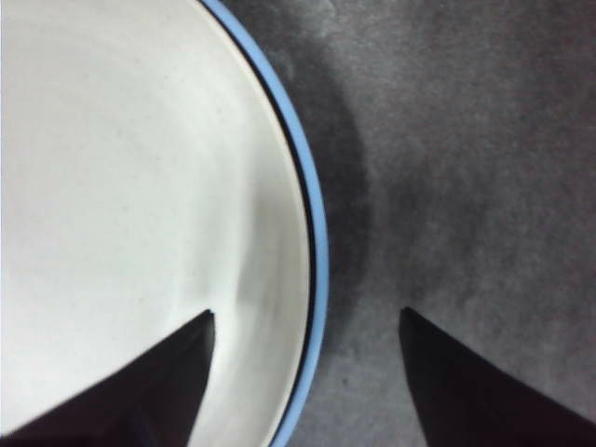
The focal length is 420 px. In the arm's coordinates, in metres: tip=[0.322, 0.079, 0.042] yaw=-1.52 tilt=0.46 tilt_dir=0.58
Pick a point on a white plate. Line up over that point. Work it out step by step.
White plate: pixel (154, 207)
Going straight down, the gripper lands at: (308, 322)
Error right in the image ≈ -0.058 m
Error up in the image ≈ 0.035 m
Image right, in the arm's axes = (cos(yaw), sin(yaw)) = (cos(-1.52), sin(-1.52)) = (0.051, -0.999)
Image up, in the arm's axes = (-sin(yaw), cos(yaw)) = (0.999, 0.051)
Move = error right * image right + error up * image up = -0.058 * (0.051, -0.999) + 0.035 * (0.999, 0.051) = (0.032, 0.060) m
Goal = tip + move = (0.322, 0.079) + (0.032, 0.060) = (0.354, 0.139) m
Length of the move = sqrt(0.032^2 + 0.060^2) = 0.068 m
Lined up to begin with (within 0.02 m)? 0.068 >= 0.02, so no
